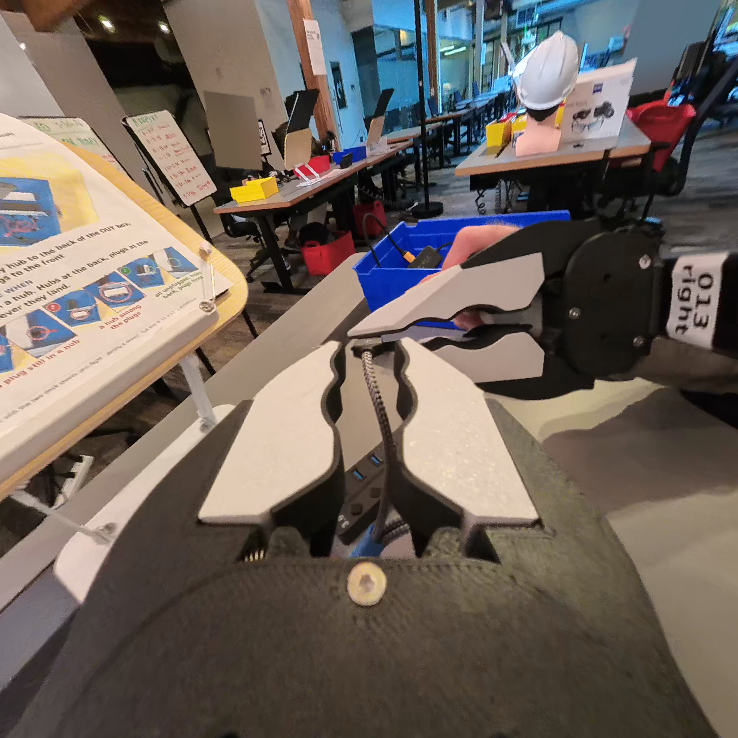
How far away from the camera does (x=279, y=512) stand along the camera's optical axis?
63 millimetres

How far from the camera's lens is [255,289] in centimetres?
291.2

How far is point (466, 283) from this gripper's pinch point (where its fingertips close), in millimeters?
57

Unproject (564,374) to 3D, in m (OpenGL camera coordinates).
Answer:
(0.106, -0.003, -0.167)

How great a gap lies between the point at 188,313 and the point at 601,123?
199.5 centimetres

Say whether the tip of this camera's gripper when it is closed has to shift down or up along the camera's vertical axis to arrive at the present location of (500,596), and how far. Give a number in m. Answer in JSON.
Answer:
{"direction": "down", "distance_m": 0.045}

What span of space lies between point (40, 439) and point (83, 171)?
0.825 feet

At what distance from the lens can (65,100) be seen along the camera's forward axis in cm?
491.4

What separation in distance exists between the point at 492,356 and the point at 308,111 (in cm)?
276.9

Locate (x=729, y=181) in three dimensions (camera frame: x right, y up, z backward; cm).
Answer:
(320.4, 166.6, -275.3)

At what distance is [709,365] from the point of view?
238mm

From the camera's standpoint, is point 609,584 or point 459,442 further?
point 459,442

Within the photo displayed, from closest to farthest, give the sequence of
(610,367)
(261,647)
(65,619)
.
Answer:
(261,647)
(610,367)
(65,619)

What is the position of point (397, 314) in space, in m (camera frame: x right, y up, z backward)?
(0.014, 0.027, -0.152)

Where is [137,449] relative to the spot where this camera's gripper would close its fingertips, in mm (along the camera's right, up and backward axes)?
(-305, -117, -265)

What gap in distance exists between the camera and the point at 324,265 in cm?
275.0

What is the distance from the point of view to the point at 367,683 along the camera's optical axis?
1.56 inches

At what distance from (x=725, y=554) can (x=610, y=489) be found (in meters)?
0.070

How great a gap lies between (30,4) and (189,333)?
26.666ft

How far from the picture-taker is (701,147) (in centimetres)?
362.1

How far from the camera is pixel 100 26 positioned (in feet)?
16.071

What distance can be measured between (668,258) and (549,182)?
5.548 feet

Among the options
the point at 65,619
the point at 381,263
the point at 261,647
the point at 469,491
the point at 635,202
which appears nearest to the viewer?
the point at 261,647

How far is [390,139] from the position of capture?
150.82 inches

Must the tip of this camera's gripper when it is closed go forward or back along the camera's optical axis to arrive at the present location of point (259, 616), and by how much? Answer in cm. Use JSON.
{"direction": "back", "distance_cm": 9.7}

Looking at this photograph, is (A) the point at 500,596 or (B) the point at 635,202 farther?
(B) the point at 635,202

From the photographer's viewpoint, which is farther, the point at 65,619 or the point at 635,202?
the point at 635,202
